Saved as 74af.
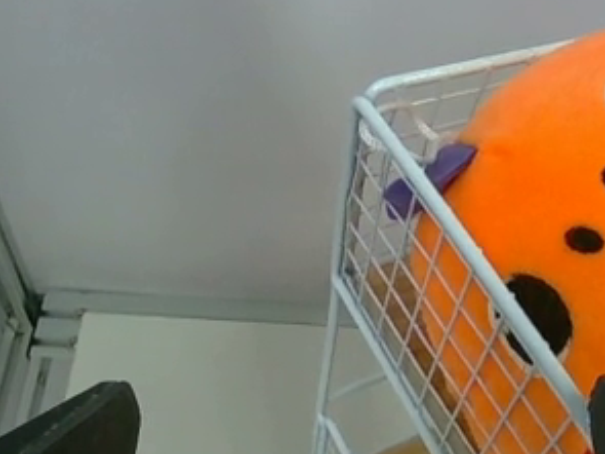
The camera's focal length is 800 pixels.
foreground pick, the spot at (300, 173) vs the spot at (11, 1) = the spot at (11, 1)
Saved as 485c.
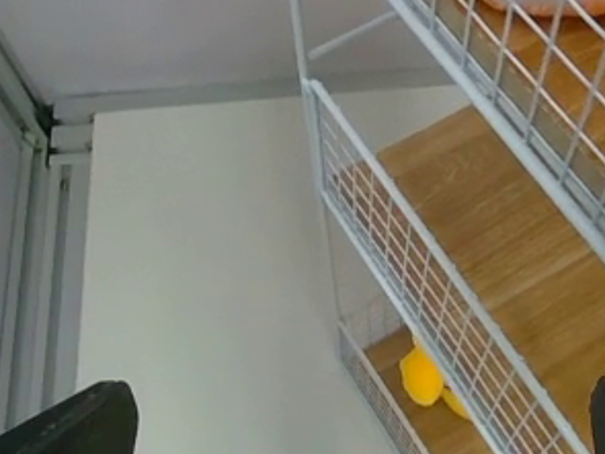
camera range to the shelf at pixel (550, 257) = 0.33 m
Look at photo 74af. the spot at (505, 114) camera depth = 0.18 m
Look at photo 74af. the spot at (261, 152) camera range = 0.60 m
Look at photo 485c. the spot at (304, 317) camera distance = 0.60 m
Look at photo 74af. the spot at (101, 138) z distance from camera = 0.60 m
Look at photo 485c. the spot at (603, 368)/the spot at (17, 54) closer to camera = the spot at (603, 368)
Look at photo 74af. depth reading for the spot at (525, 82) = 0.18 m
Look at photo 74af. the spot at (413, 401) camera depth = 0.23 m
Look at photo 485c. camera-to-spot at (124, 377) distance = 0.59 m
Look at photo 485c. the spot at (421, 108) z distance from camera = 0.68 m
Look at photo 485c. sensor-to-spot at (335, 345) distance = 0.58 m
